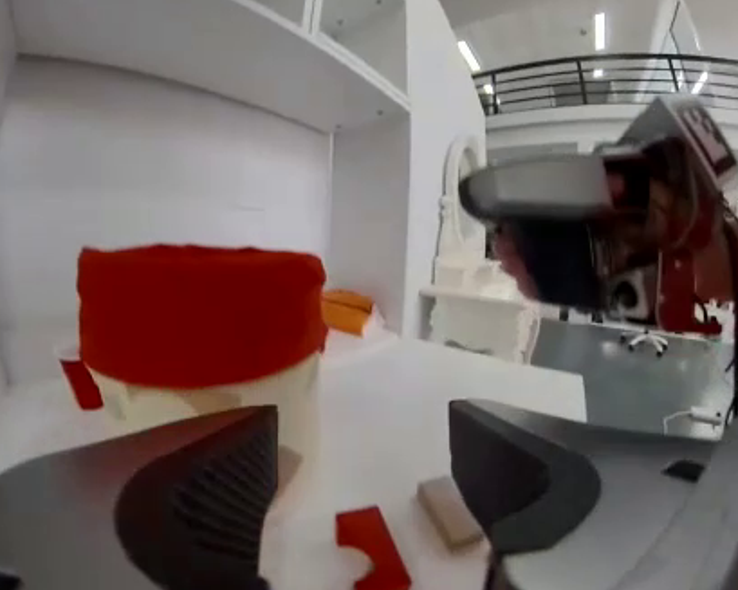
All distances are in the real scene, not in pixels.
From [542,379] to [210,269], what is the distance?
1.448 ft

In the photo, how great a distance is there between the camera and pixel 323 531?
0.151m

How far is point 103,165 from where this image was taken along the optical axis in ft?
0.871

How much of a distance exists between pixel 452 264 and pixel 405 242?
0.701m

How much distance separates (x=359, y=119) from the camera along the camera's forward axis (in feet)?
1.718

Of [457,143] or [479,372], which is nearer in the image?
[479,372]

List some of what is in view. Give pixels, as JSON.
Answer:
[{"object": "red block", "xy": [374, 556]}]

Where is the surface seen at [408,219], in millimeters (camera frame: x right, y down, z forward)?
(81, -152, 531)

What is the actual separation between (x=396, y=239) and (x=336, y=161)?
239 mm

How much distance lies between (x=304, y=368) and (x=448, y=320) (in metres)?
1.002

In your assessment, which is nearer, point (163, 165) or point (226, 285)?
point (226, 285)

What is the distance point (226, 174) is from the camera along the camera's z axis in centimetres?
43.5

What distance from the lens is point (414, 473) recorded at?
209mm

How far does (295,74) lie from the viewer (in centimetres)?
35.2

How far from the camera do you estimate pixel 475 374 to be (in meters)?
0.390

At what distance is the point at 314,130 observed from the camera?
1.892 ft

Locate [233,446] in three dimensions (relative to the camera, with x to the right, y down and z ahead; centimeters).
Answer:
(-3.5, 4.1, 6.2)

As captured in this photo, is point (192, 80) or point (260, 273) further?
point (192, 80)
